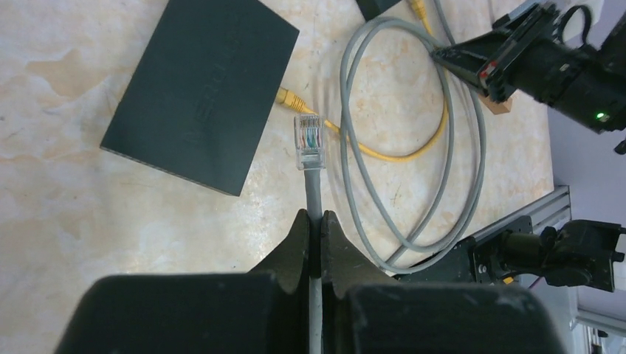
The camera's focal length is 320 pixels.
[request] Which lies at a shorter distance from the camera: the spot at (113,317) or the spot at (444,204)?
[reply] The spot at (113,317)
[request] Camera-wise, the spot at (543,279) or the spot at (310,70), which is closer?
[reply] The spot at (310,70)
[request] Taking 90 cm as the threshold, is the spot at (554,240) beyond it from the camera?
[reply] No
